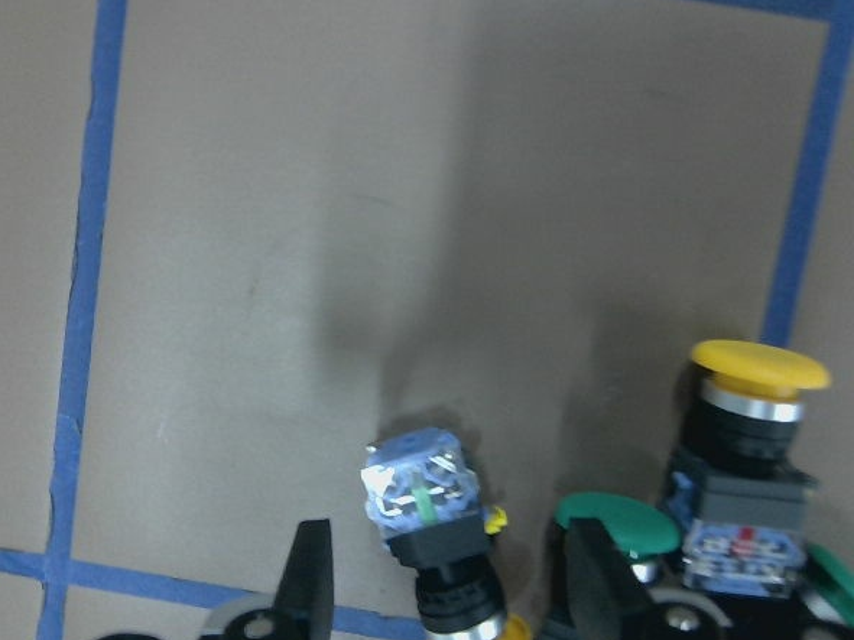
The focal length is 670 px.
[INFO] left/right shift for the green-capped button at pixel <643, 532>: 6.5 centimetres to the right
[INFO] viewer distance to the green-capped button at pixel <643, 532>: 20.9 centimetres
